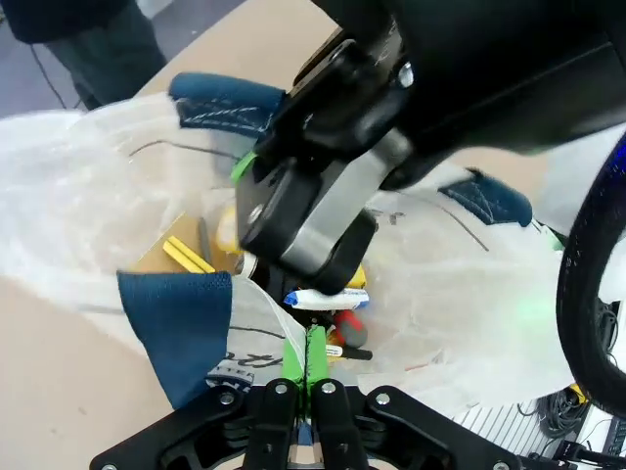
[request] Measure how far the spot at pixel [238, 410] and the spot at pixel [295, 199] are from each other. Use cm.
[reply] 6.2cm
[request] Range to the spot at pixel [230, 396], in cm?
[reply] 9.6cm
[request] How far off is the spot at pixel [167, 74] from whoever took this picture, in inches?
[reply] 16.3in
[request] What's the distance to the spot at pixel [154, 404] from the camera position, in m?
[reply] 0.349m
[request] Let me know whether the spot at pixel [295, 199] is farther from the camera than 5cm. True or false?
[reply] true
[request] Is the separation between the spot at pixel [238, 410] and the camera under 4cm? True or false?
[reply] false
